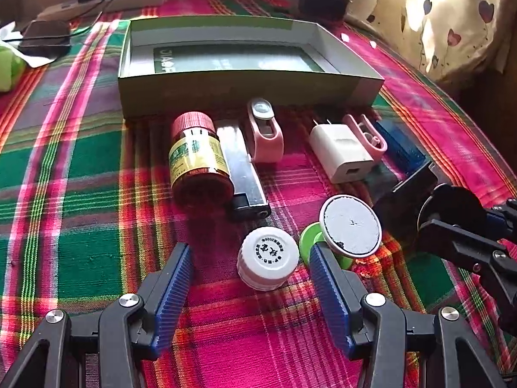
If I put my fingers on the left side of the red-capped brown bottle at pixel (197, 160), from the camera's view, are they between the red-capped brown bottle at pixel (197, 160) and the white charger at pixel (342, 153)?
No
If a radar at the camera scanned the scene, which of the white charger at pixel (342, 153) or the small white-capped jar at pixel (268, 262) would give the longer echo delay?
The white charger
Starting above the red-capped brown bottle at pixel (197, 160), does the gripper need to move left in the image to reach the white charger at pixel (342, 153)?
No
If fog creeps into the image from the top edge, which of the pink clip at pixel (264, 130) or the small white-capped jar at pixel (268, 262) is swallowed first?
The pink clip
